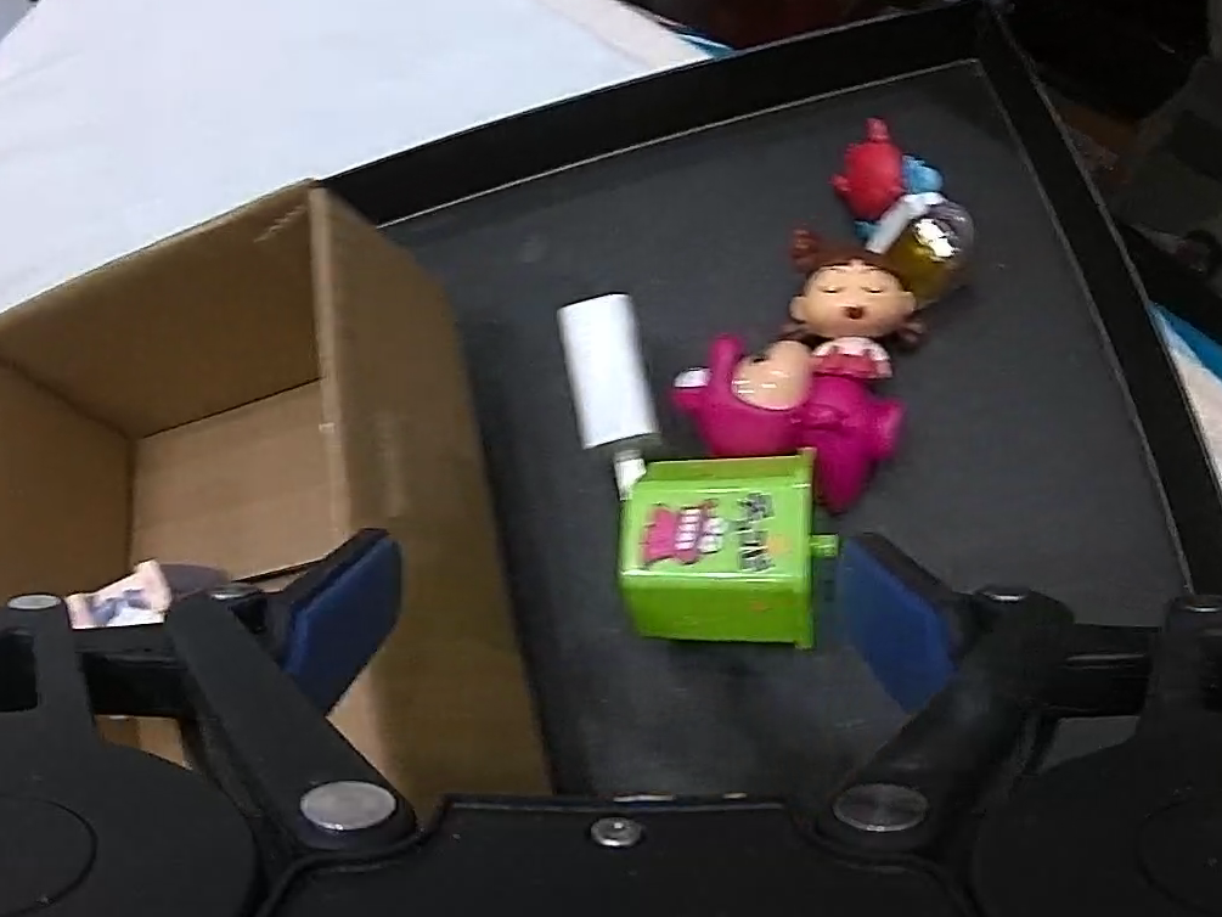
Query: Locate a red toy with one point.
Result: 872,164
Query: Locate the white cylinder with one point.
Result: 607,373
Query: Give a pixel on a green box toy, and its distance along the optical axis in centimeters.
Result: 720,553, 21.8 cm
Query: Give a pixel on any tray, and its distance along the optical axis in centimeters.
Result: 1115,304, 25.3 cm
